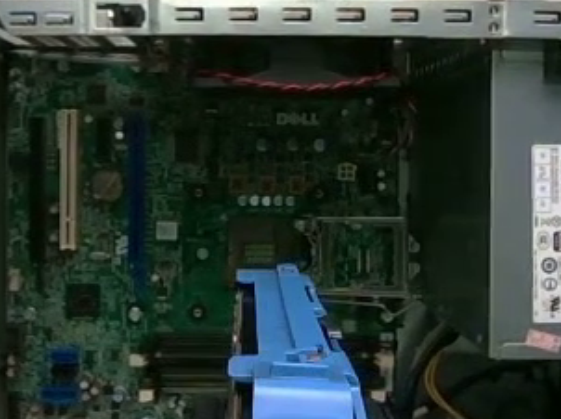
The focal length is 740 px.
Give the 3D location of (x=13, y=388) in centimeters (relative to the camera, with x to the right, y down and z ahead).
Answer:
(-16.5, 11.1, 45.5)

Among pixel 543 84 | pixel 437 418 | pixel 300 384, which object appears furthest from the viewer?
pixel 437 418

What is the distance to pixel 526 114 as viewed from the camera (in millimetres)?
320

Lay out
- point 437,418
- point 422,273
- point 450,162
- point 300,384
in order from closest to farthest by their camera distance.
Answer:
1. point 300,384
2. point 450,162
3. point 422,273
4. point 437,418

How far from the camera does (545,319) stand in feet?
1.077

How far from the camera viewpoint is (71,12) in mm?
290

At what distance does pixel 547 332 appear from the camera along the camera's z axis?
1.079ft

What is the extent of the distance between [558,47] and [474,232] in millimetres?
90

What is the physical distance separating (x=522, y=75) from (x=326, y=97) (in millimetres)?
155

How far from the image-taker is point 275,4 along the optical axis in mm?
295

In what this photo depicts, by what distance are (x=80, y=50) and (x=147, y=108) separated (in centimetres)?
5.3

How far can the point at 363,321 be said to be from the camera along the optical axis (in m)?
0.465

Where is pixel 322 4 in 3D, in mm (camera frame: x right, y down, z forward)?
(17, -84, 296)

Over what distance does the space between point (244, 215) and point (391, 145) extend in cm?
10.1

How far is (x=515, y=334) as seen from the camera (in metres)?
0.328

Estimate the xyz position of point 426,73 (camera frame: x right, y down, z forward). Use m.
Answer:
(0.083, -0.079, 0.422)

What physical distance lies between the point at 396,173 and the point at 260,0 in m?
0.193

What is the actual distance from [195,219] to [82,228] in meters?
0.070

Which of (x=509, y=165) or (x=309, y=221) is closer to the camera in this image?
(x=509, y=165)

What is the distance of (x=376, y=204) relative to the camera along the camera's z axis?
0.459m

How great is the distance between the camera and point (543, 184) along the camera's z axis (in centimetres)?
32.3

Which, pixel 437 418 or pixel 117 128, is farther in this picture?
pixel 437 418
